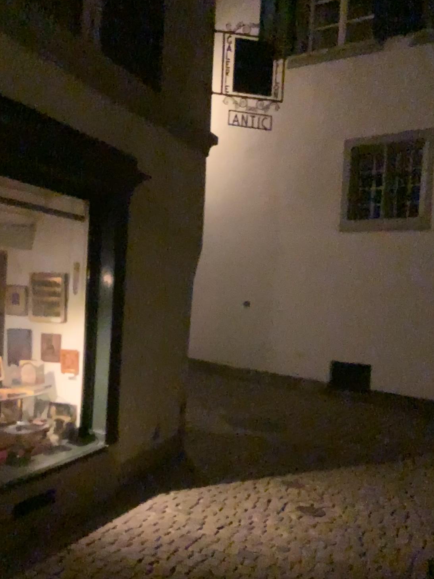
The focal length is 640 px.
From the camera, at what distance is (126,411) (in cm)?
481

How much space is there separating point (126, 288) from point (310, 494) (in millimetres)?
2139

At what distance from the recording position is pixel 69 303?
4621 mm

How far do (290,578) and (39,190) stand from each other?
109 inches

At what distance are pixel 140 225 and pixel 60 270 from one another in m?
0.69

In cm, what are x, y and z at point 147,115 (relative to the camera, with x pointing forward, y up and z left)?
(490, 132, 53)

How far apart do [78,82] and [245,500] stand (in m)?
3.13

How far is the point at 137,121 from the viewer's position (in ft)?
15.6

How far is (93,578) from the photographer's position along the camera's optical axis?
10.8 ft

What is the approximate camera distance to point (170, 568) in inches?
138

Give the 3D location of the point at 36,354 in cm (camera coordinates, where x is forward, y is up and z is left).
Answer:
(465, -47, 132)

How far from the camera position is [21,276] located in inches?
184

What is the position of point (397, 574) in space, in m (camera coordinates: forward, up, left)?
(3.72, -1.66, -1.05)

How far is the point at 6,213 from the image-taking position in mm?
4426

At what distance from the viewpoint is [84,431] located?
4539 millimetres

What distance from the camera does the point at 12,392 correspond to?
450 centimetres
